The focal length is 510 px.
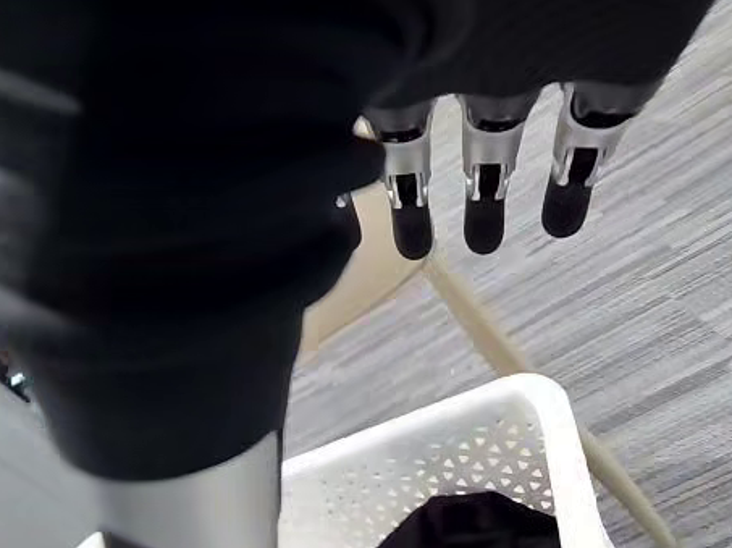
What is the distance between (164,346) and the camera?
2.43 inches

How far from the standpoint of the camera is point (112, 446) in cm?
7.0

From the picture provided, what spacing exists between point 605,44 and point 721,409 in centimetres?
77.4

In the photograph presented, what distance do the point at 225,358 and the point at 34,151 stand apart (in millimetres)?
30

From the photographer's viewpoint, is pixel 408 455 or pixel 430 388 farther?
pixel 430 388

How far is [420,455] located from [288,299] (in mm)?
296

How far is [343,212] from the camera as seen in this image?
0.07 metres

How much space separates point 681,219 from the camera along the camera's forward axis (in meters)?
0.94

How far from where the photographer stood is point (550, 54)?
0.08 meters

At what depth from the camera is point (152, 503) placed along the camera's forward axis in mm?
75

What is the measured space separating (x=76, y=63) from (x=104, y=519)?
0.214ft

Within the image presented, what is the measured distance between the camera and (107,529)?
0.08 meters

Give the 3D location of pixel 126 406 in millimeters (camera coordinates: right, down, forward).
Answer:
(-31, 17, 66)

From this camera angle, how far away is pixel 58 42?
0.157ft

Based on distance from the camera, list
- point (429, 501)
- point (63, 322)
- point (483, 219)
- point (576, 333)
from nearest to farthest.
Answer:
point (63, 322) < point (483, 219) < point (429, 501) < point (576, 333)

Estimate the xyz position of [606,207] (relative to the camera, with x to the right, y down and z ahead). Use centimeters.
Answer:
(51.1, -14.0, 107.3)

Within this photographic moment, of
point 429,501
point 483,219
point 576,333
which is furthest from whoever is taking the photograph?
point 576,333

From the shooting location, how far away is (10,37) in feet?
0.16

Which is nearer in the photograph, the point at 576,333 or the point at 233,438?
the point at 233,438

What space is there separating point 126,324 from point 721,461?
762 mm

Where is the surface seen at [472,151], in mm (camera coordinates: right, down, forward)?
(35, -40, 172)

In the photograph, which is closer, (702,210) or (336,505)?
(336,505)

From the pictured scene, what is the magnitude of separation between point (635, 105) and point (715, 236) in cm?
93.5
